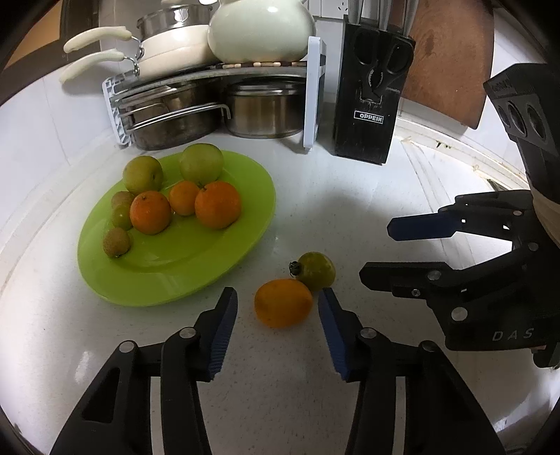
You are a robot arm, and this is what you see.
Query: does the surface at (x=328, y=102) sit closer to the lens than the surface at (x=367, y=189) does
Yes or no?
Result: no
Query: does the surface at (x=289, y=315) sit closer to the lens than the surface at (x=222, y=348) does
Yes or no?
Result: no
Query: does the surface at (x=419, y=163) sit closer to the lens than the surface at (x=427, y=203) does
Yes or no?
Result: no
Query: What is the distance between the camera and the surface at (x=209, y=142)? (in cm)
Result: roughly 33.2 cm
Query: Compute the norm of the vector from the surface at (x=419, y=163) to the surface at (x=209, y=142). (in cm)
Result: roughly 37.3 cm
